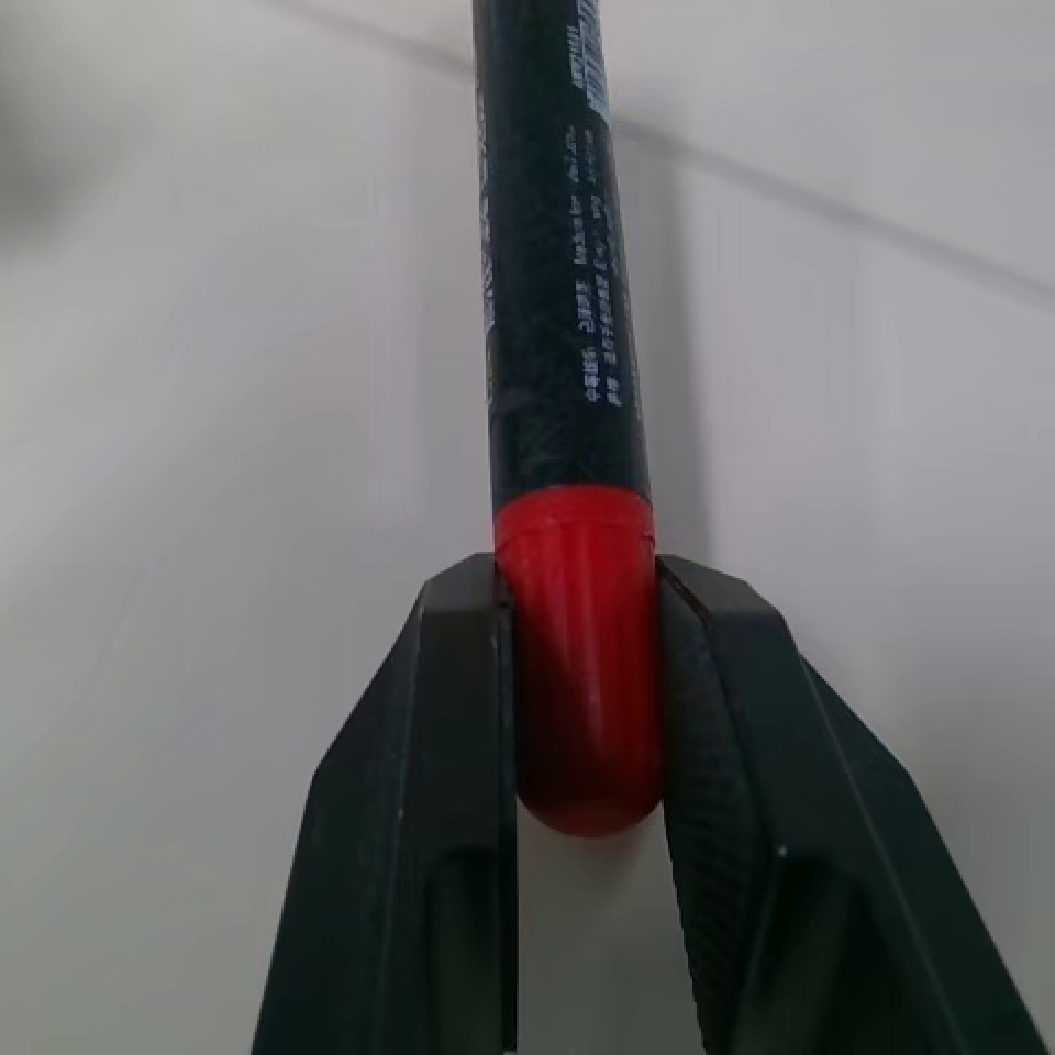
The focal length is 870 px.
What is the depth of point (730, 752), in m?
0.065
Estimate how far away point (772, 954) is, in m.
0.062
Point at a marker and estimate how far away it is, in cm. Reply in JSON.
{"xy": [572, 515], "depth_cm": 8.7}
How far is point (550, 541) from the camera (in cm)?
8.7
